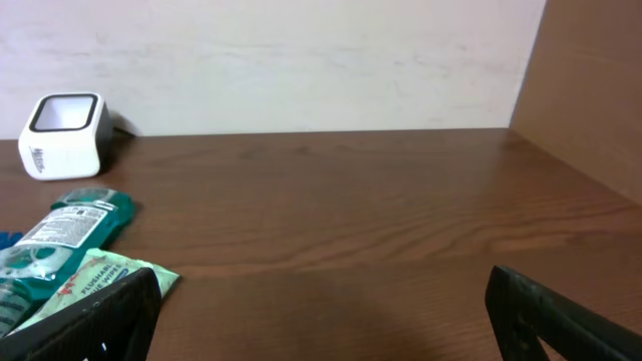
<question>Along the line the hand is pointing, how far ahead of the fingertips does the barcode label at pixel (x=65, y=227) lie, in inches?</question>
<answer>Roughly 7 in</answer>
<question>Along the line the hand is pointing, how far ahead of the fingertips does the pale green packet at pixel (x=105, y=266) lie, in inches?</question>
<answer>Roughly 6 in</answer>
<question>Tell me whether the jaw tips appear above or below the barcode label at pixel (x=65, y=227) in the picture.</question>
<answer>Below</answer>
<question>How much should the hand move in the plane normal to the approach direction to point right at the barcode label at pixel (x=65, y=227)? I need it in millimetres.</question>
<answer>Left: 242 mm / down: 98 mm</answer>
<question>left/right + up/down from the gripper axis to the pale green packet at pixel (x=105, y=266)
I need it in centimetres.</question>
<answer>Left: 18 cm / down: 11 cm</answer>
